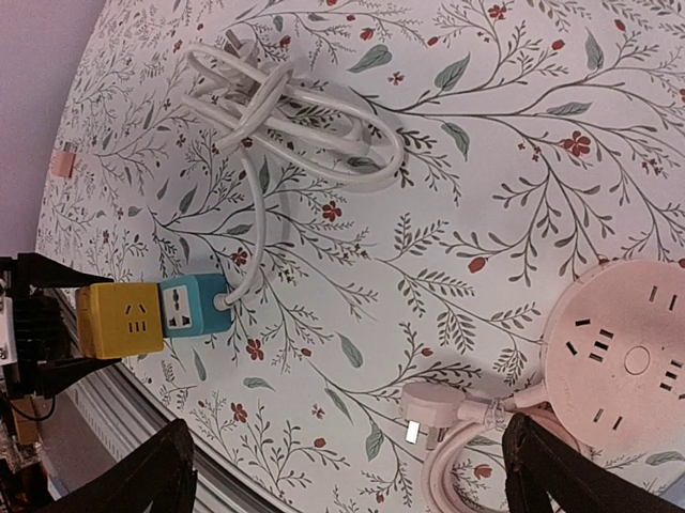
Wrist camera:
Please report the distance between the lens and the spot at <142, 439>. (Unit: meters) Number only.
0.356
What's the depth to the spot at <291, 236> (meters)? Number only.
0.260
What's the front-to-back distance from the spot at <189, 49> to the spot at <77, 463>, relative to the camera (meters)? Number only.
0.152
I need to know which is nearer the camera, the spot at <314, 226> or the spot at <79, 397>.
spot at <314, 226>
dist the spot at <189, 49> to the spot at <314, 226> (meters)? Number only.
0.257
